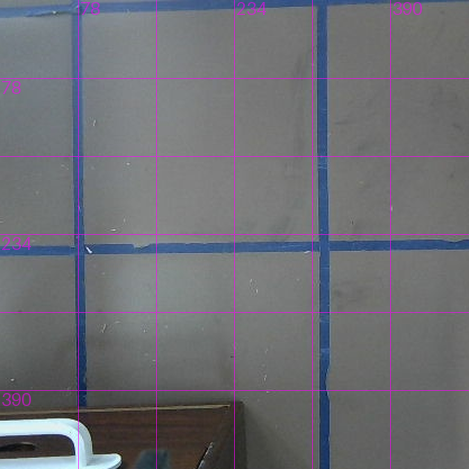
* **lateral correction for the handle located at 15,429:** left
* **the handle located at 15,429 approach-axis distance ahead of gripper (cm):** 22.6
